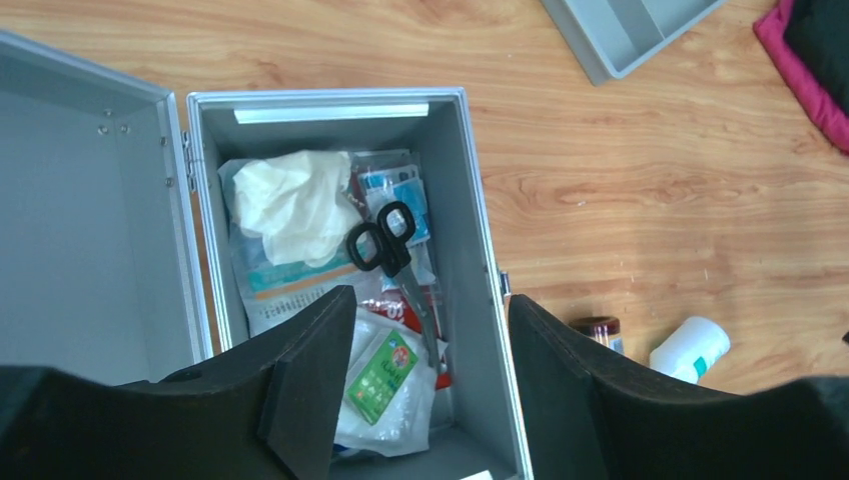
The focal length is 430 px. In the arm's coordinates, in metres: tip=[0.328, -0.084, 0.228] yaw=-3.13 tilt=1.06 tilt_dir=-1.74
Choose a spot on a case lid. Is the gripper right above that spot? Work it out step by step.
Case lid: pixel (104, 310)
Going straight down, the gripper lands at: (349, 304)
Gap right in the picture ≈ -0.130 m
Gap up in the picture ≈ -0.007 m
Picture right, in the arm's axes = (cos(yaw), sin(yaw)) = (cos(-3.13), sin(-3.13)) = (-1.000, -0.012)
Picture up, in the arm's axes = (-sin(yaw), cos(yaw)) = (0.012, -1.000)
Move = gap right * picture right + gap up * picture up = -0.130 * (-1.000, -0.012) + (-0.007) * (0.012, -1.000) = (0.130, 0.009) m
Target = tip + move = (0.328, -0.084) + (0.130, 0.009) = (0.458, -0.075) m
Distance to move = sqrt(0.130^2 + 0.009^2) = 0.130 m
Lined up (within 0.02 m)? 0.130 >= 0.02, so no
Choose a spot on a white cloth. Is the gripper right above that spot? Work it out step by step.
White cloth: pixel (292, 210)
Going straight down, the gripper lands at: (349, 304)
Gap right in the picture ≈ -0.048 m
Gap up in the picture ≈ 0.061 m
Picture right, in the arm's axes = (cos(yaw), sin(yaw)) = (cos(-3.13), sin(-3.13)) = (-1.000, -0.012)
Picture up, in the arm's axes = (-sin(yaw), cos(yaw)) = (0.012, -1.000)
Move = gap right * picture right + gap up * picture up = -0.048 * (-1.000, -0.012) + 0.061 * (0.012, -1.000) = (0.049, -0.060) m
Target = tip + move = (0.328, -0.084) + (0.049, -0.060) = (0.377, -0.144) m
Distance to move = sqrt(0.049^2 + (-0.060)^2) = 0.077 m
Lined up (within 0.02 m)? 0.077 >= 0.02, so no
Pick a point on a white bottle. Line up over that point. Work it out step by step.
White bottle: pixel (694, 347)
Going straight down, the gripper lands at: (349, 304)
Gap right in the picture ≈ 0.329 m
Gap up in the picture ≈ -0.034 m
Picture right, in the arm's axes = (cos(yaw), sin(yaw)) = (cos(-3.13), sin(-3.13)) = (-1.000, -0.012)
Picture up, in the arm's axes = (-sin(yaw), cos(yaw)) = (0.012, -1.000)
Move = gap right * picture right + gap up * picture up = 0.329 * (-1.000, -0.012) + (-0.034) * (0.012, -1.000) = (-0.329, 0.030) m
Target = tip + move = (0.328, -0.084) + (-0.329, 0.030) = (-0.001, -0.054) m
Distance to move = sqrt((-0.329)^2 + 0.030^2) = 0.330 m
Already lined up (within 0.02 m)? 0.330 >= 0.02, so no
